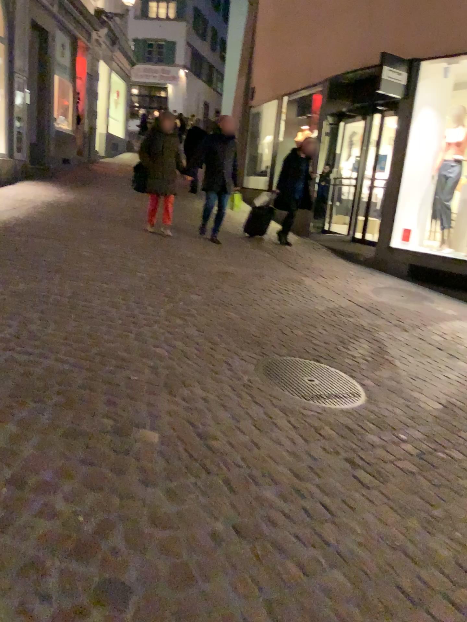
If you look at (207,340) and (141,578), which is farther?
(207,340)

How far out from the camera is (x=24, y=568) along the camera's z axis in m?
1.45

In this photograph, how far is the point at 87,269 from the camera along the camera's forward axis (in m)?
4.57

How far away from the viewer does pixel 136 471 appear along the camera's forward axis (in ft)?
6.49

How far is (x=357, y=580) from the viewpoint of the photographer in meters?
1.70

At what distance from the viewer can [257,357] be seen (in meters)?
3.44

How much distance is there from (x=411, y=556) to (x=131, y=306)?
2.61 metres

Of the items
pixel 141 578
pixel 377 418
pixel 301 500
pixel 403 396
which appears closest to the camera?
pixel 141 578

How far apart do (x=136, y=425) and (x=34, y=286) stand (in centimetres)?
200

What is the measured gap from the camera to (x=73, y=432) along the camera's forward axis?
84.4 inches

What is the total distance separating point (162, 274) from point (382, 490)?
10.4 feet

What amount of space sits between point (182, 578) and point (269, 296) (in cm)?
356

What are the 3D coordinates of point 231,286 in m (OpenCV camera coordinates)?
(-0.01, -0.17, 4.99)

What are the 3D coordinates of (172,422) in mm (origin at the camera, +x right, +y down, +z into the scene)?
(-278, 551, 2387)

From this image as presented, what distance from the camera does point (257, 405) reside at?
2.76m

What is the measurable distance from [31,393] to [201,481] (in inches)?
36.7

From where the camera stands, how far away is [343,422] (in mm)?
2779

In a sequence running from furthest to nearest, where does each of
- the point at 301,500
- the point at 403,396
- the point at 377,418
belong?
the point at 403,396
the point at 377,418
the point at 301,500

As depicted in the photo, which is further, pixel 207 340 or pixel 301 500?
pixel 207 340

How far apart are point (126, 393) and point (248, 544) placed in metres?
1.07

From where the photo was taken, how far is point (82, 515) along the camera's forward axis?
1701 millimetres

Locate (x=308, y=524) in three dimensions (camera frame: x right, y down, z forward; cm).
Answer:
(28, 82, 191)
